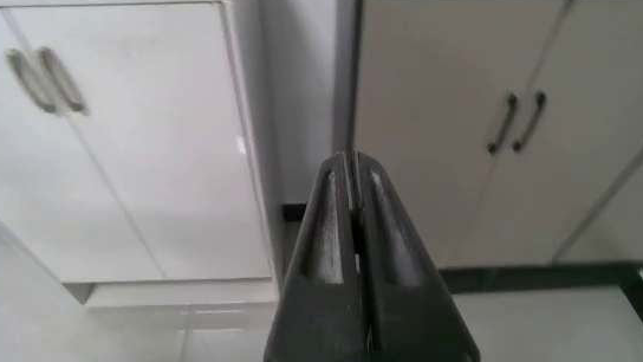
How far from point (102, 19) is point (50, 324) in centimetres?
89.3

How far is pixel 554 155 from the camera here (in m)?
0.834

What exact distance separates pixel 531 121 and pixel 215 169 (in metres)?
0.630

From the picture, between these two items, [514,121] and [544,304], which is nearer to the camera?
[514,121]

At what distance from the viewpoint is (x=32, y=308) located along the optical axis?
105.1cm

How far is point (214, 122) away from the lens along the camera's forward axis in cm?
69.0

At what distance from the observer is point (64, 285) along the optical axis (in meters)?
1.089

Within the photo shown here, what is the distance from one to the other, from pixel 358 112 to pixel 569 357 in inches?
37.50

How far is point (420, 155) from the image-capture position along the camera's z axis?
79.9 centimetres

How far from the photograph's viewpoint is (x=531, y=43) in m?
0.611

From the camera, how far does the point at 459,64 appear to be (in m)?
0.629

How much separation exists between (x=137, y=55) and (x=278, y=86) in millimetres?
477

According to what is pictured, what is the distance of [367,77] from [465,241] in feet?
2.244

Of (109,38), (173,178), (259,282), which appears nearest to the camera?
(109,38)

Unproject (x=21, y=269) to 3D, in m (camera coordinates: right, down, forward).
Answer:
(-0.858, 0.253, 1.105)

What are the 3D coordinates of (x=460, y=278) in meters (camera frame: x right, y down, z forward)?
(0.427, 0.299, 1.183)

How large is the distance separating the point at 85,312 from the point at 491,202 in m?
1.115

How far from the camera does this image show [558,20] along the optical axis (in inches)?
23.03

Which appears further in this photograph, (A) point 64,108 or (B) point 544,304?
(B) point 544,304

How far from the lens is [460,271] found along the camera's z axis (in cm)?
120.4

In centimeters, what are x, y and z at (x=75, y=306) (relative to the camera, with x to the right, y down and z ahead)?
(-67.8, 34.7, 106.2)

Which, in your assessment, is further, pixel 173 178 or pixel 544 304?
pixel 544 304

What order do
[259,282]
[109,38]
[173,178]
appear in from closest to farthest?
[109,38] < [173,178] < [259,282]
